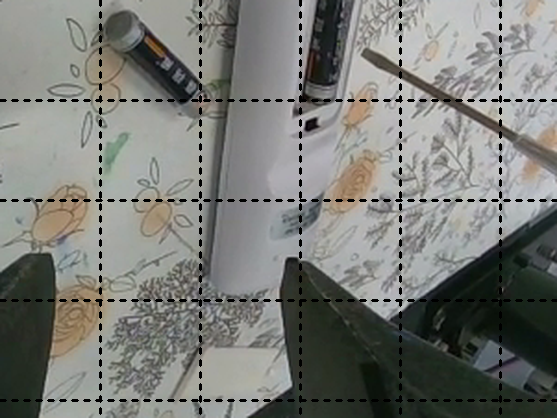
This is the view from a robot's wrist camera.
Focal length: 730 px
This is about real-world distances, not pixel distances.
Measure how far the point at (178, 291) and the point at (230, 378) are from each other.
7.4 cm.

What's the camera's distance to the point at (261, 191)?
23.4 cm.

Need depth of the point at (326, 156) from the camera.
24.9 cm.

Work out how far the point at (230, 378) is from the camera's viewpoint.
31.4 cm.

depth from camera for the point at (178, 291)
25.6 cm.

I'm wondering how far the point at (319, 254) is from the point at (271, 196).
9.4 cm.

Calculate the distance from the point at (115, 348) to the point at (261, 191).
7.4 cm.

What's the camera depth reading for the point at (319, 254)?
32.4 cm.

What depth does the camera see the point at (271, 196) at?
23.6 cm.

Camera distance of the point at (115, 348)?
24.4 cm.

